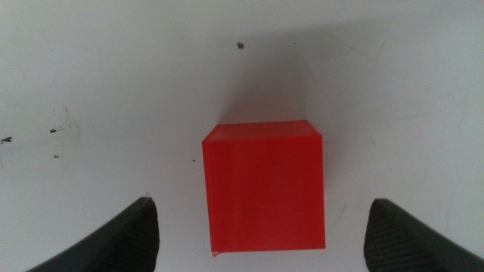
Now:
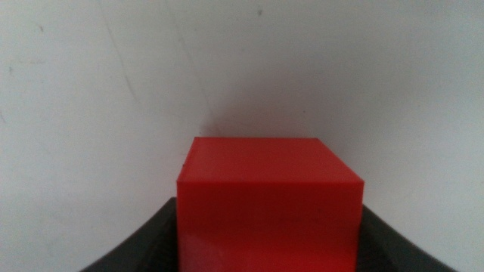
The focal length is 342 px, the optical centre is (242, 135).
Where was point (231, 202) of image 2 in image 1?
moved
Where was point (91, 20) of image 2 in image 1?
out of view
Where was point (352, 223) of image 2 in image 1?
on the gripper
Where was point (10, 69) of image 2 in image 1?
out of view
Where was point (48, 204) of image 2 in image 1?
out of view
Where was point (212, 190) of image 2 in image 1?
moved
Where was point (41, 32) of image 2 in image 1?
out of view
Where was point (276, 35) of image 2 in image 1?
out of view
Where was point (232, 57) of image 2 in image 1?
out of view
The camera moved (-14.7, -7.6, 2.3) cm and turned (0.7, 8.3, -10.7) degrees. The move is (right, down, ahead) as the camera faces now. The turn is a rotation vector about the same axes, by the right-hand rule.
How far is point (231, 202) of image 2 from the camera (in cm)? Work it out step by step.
Match in image 1: it moved, so can't triangulate
Estimated depth ~ 9.2 cm
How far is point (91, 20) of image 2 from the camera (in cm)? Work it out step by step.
Match in image 1: out of view, so can't triangulate
Estimated depth ~ 12.7 cm
